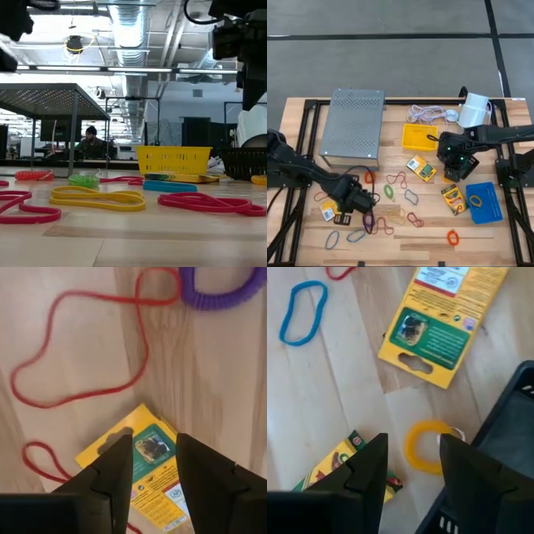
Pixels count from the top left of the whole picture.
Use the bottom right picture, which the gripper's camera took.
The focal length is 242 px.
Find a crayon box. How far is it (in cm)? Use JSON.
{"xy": [440, 330], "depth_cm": 20.4}
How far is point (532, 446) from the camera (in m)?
0.202
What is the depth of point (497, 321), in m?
0.205
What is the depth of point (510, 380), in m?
0.155
